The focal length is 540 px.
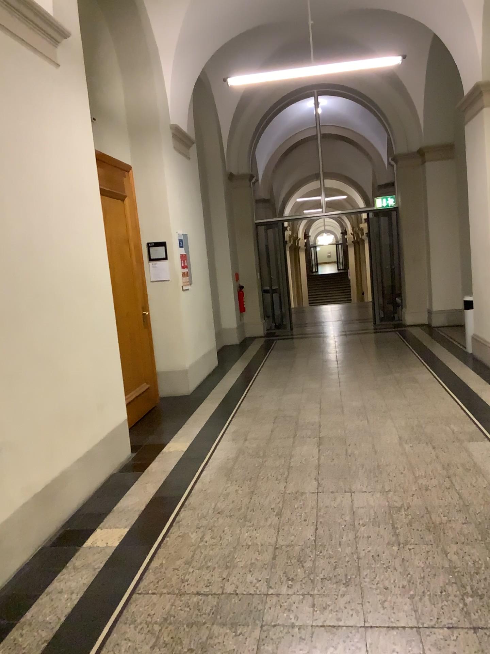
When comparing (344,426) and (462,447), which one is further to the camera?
(344,426)

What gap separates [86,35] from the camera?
4.01 metres

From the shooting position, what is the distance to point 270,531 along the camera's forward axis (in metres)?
2.87

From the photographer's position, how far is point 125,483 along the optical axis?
12.1 feet

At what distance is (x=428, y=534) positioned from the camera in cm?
269

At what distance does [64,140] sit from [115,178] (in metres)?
0.78

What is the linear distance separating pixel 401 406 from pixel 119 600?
315 centimetres

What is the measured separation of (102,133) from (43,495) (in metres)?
2.69

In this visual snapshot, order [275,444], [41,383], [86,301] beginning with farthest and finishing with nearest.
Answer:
[275,444], [86,301], [41,383]

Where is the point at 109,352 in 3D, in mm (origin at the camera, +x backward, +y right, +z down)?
(-4023, -993, 242)

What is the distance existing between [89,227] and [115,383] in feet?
3.78

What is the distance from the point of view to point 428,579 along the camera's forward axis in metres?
2.33

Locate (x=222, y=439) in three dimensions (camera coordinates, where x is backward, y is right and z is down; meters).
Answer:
(-4.41, -0.18, 0.97)

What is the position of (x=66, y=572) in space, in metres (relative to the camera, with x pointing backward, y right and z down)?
(-2.64, -0.86, 1.22)

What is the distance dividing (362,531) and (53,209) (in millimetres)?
2539

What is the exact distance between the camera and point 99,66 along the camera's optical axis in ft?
13.8

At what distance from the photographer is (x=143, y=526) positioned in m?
3.03

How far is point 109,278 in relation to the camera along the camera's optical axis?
467 cm

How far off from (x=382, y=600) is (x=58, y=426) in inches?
79.1

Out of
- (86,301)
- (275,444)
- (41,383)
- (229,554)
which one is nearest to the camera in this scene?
(229,554)

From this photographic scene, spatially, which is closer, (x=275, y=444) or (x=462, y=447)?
(x=462, y=447)

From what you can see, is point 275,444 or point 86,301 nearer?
point 86,301

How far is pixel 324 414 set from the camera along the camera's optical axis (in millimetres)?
4840
